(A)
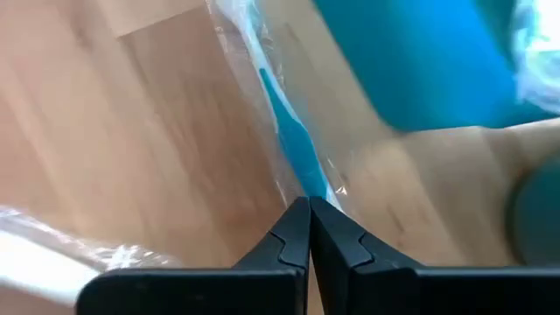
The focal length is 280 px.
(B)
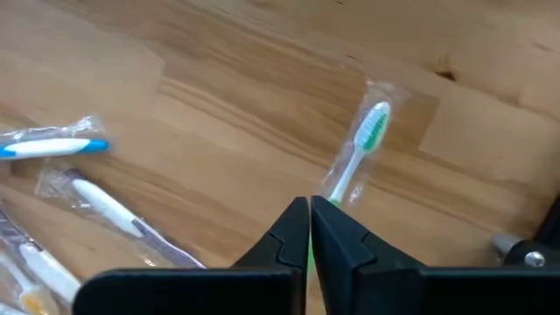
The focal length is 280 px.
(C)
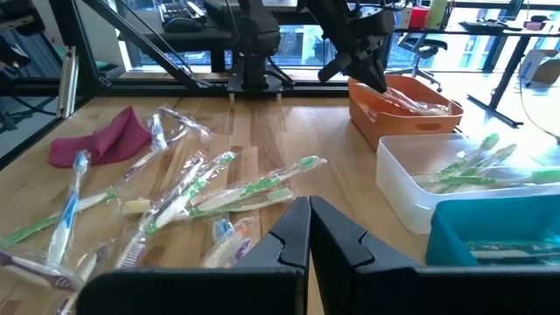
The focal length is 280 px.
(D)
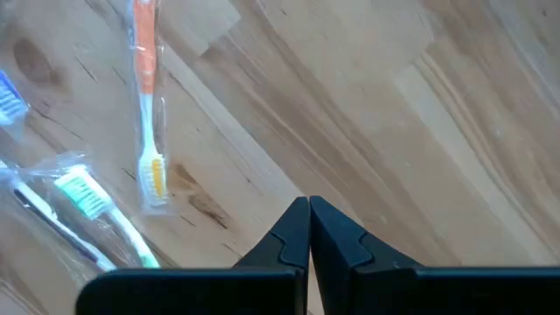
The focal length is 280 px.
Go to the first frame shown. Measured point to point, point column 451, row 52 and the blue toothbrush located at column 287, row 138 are 2.6 in apart.
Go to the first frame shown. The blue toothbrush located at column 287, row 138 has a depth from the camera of 4.7 in.
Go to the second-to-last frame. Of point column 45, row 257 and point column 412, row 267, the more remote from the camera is point column 45, row 257.
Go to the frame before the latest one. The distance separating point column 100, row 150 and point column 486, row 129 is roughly 113.2 in.
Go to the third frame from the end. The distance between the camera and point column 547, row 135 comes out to 6.4 in.
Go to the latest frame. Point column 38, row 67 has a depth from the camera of 6.3 in.
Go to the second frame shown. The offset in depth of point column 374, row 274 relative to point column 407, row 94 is -4.6 in.
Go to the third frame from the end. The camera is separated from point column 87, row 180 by 7.8 in.
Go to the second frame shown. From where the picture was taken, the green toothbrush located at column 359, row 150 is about 6.9 in away.
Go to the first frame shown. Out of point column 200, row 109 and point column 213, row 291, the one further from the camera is point column 200, row 109.
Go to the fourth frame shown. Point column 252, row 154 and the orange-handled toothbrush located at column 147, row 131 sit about 2.5 in from each other.
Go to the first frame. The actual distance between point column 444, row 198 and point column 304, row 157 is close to 2.7 in.
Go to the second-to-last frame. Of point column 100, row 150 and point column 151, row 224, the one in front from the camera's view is point column 151, row 224.
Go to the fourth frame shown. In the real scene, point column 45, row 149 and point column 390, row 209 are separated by 8.4 in, point to point.
